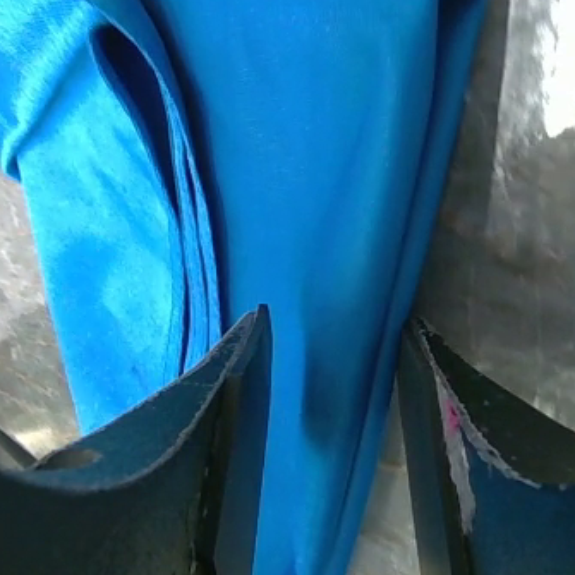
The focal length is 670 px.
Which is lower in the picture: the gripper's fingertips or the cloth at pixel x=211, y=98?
the gripper's fingertips

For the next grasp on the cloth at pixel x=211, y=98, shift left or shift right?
left

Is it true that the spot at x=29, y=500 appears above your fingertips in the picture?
no

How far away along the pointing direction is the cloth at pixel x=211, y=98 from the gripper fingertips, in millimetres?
44

